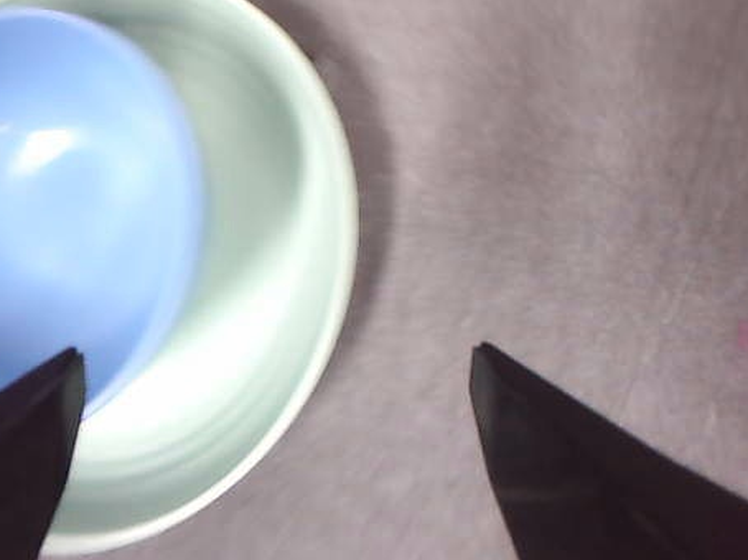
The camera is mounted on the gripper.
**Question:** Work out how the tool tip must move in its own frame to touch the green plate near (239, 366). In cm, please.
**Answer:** left: 1, down: 7, forward: 11

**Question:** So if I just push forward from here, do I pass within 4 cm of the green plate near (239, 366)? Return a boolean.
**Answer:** False

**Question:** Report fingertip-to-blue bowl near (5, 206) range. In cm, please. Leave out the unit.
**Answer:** 20

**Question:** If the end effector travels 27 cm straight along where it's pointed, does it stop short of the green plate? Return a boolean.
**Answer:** False

